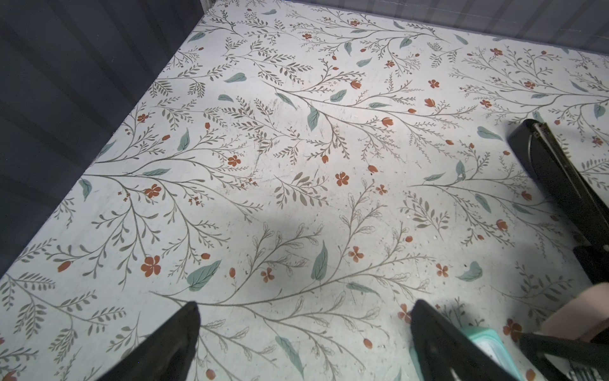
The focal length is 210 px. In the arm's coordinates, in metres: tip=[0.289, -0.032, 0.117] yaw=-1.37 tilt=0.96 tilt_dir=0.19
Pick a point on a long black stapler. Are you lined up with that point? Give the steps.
Long black stapler: at (538, 151)
Going straight down, the gripper lands at: (300, 314)
Offset right in the image ≈ 0.270 m
Offset up in the image ≈ 0.150 m
Image right, in the arm's axes = (cos(yaw), sin(yaw)) = (cos(-1.37), sin(-1.37)) = (0.199, -0.980)
Image up, in the arm's axes = (-sin(yaw), cos(yaw)) = (0.980, 0.199)
Move = offset right × image right + offset up × image up = 0.270 × (0.199, -0.980) + 0.150 × (0.980, 0.199) = (0.201, -0.235) m
New position = tip + move = (0.289, -0.032) + (0.201, -0.235) = (0.490, -0.267) m
Distance to move = √(0.201² + (-0.235)²) = 0.309 m
Lined up (within 0.02 m)? 0.309 ≥ 0.02, so no
